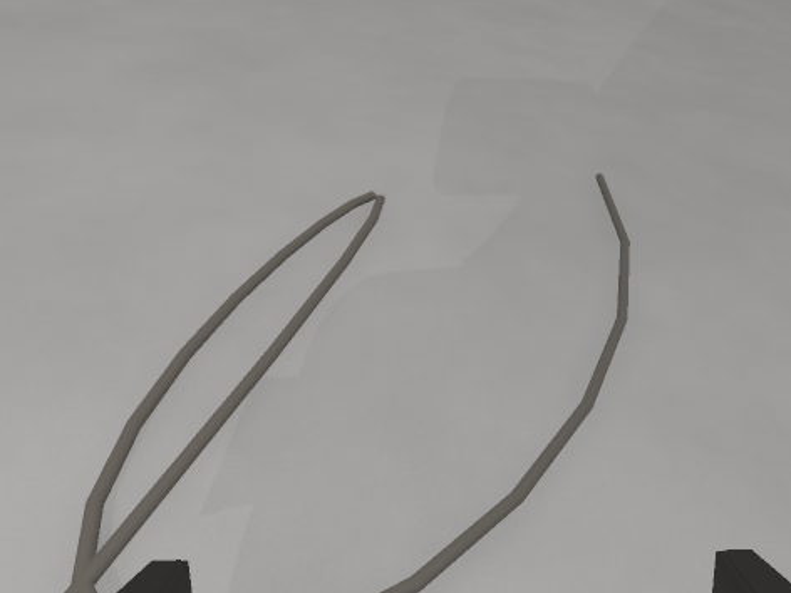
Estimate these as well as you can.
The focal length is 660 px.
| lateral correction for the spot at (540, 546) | right |
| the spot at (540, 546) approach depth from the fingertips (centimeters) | 3.8 |
